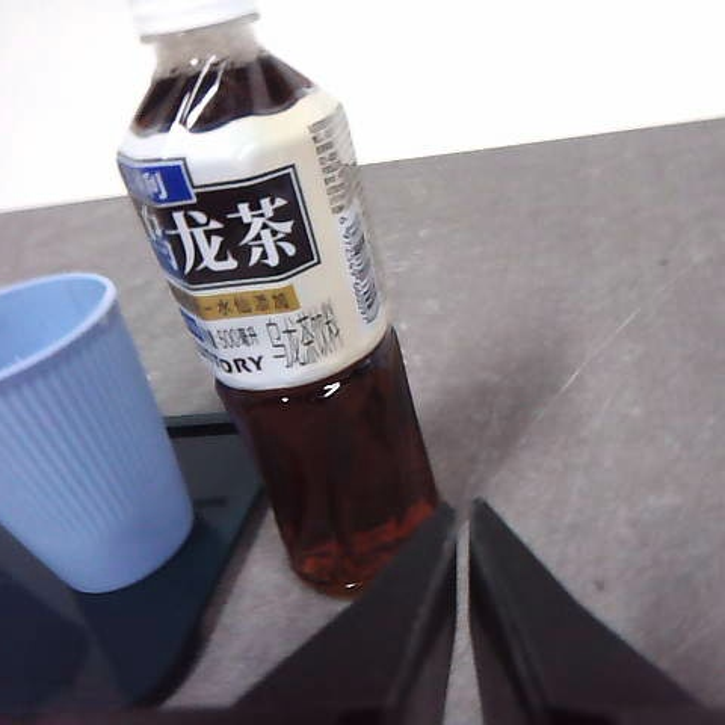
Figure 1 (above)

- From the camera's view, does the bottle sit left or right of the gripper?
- Left.
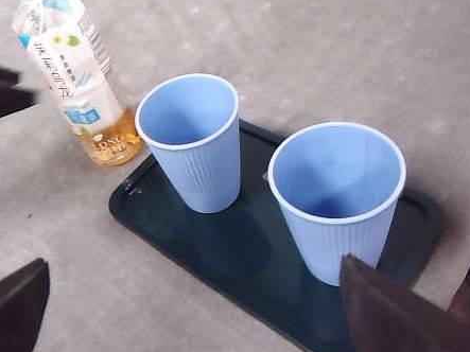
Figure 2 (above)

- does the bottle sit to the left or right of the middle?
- Left.
